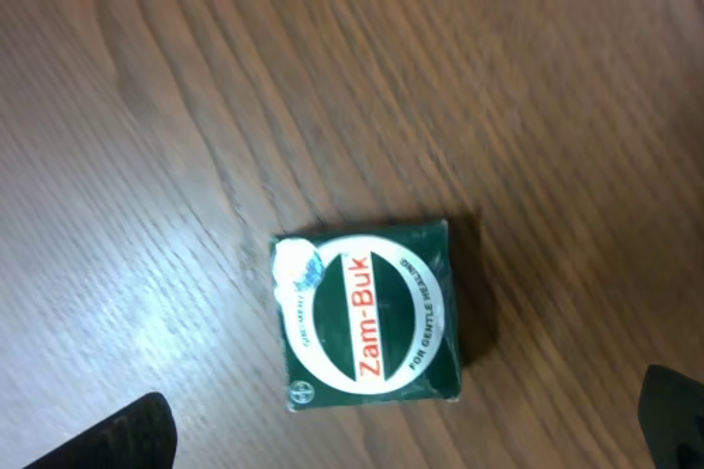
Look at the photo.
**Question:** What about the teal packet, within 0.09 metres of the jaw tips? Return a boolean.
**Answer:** true

